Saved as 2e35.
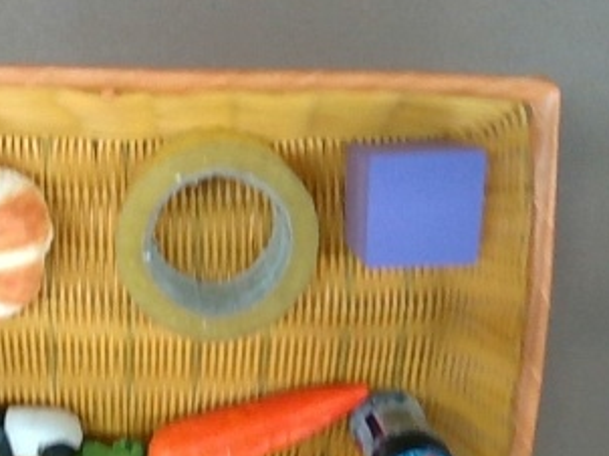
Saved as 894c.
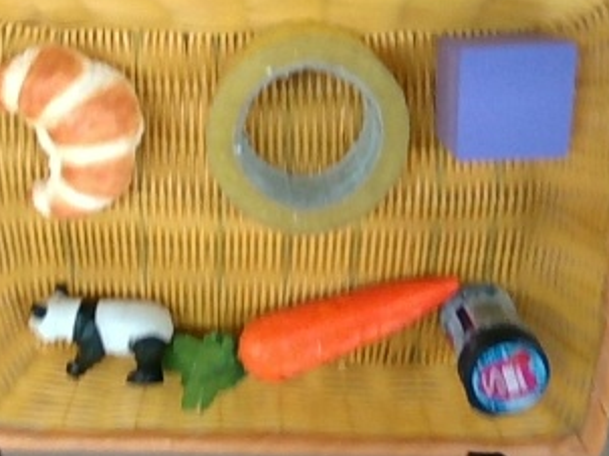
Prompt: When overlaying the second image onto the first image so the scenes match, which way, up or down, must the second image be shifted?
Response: Down

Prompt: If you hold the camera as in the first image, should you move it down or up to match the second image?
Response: Down

